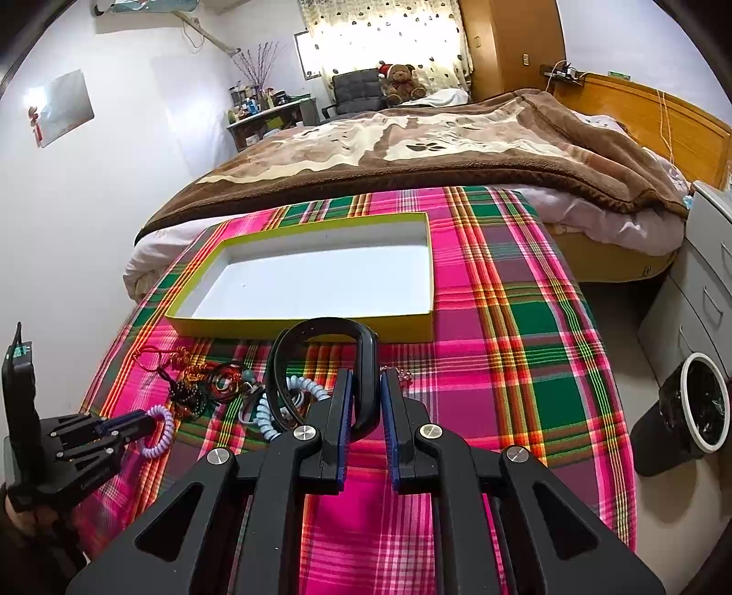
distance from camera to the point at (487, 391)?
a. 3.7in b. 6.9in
b
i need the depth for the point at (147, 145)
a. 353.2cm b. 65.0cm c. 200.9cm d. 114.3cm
d
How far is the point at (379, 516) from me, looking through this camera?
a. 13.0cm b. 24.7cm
a
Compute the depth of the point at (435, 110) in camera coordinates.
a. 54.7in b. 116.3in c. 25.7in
a
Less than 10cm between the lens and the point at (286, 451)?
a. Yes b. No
a
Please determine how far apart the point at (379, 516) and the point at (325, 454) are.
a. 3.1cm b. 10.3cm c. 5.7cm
b
